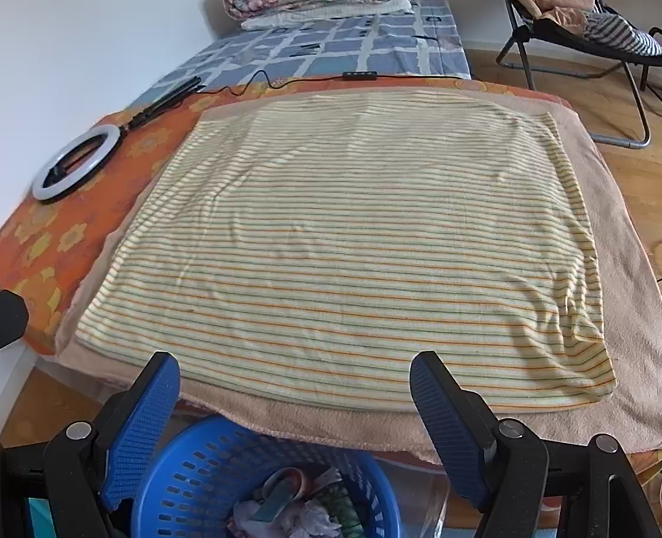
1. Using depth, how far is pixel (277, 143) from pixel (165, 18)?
About 102.2 centimeters
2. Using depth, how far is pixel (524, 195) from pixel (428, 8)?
About 123.5 centimeters
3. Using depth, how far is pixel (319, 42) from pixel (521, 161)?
About 81.6 centimeters
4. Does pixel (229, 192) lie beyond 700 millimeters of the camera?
No
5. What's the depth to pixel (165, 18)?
About 98.6 centimeters
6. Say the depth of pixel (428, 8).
About 113.4 centimeters
